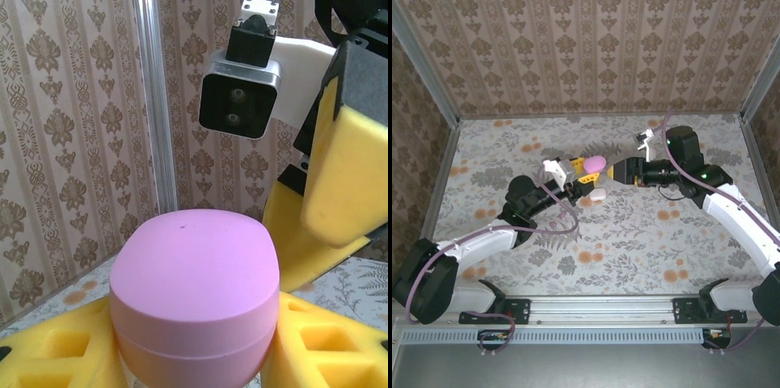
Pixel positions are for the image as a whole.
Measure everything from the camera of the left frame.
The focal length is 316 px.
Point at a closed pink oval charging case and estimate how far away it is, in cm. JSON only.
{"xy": [194, 283], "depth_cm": 6.8}
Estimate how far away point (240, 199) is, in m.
0.791
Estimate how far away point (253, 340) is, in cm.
6.6
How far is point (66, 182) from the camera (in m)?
0.631
